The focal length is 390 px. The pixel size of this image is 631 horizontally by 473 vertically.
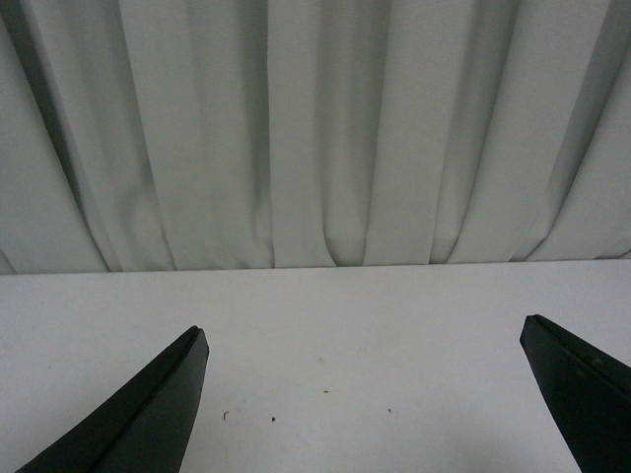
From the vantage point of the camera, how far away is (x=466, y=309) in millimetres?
499

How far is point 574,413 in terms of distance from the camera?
0.081 m

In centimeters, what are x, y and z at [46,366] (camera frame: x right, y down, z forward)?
(-29.6, 13.8, 42.8)

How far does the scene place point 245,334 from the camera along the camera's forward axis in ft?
1.529

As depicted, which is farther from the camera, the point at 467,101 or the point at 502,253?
the point at 502,253

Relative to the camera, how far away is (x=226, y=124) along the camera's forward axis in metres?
0.419

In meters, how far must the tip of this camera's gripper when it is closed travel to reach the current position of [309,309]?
0.409

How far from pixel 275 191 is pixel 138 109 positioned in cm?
17.2

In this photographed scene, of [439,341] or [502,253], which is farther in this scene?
[502,253]

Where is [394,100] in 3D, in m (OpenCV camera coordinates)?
(0.081, -0.144, 0.400)

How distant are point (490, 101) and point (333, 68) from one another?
7.00 inches

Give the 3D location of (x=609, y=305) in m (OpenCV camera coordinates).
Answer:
(0.380, 0.084, 0.503)

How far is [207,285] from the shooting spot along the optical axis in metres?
0.550

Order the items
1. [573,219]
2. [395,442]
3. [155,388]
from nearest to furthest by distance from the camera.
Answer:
[155,388] → [395,442] → [573,219]

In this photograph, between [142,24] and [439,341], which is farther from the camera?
[439,341]

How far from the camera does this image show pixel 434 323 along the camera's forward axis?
0.479 meters

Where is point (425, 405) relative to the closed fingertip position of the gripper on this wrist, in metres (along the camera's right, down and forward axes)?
(0.099, 0.137, 0.279)

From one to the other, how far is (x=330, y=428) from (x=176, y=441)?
30.5 centimetres

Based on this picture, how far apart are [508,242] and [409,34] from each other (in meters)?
0.305

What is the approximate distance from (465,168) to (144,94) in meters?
0.365

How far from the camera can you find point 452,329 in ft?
1.537

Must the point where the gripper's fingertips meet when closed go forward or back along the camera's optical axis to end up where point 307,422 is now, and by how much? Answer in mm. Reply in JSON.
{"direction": "forward", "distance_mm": 265}

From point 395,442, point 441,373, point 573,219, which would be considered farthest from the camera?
point 573,219

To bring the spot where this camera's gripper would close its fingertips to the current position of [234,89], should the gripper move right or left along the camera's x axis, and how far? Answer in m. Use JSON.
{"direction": "left", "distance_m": 0.091}

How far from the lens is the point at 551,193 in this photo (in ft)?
1.558

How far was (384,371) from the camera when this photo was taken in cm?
41.7

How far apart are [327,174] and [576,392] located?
0.401 m
